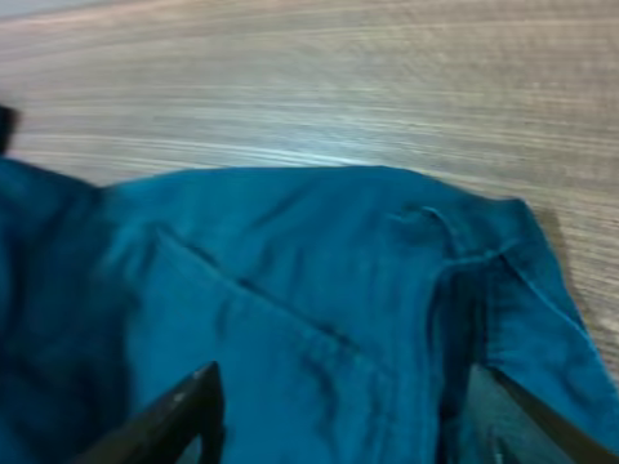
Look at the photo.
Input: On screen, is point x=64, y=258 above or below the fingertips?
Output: Above.
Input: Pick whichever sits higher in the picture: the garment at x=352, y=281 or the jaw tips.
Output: The garment at x=352, y=281.
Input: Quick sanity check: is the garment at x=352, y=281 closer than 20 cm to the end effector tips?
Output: Yes.
